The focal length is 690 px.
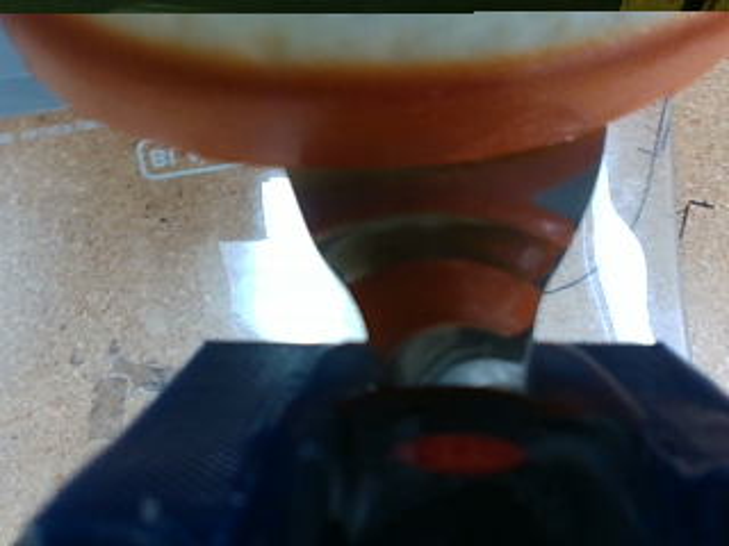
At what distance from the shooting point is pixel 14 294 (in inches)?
9.51

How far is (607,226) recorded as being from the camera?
0.303 m

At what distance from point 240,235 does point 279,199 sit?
2.0 cm

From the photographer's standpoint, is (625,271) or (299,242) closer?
(299,242)

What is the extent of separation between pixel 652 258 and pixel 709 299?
1.46 inches

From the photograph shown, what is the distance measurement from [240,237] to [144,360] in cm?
5.7

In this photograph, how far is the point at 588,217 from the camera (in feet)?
0.984

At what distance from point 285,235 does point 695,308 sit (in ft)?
0.627

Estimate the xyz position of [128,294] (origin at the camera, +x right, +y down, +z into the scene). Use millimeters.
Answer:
(-89, 8, 252)

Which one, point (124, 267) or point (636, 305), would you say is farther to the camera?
point (636, 305)

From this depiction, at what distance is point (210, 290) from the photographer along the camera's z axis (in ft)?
0.851

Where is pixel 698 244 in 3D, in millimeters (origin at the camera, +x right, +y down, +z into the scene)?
(146, -12, 318)

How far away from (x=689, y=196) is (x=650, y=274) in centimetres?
3.9

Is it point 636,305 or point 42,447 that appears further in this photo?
point 636,305

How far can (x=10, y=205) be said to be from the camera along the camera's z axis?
0.783ft

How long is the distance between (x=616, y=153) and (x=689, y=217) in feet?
0.156

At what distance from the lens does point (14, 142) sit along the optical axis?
0.237 meters

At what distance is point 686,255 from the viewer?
316mm

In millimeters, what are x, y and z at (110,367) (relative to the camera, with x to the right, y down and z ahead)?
(-96, 35, 252)

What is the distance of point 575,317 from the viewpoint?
0.995ft

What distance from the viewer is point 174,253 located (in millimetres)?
255
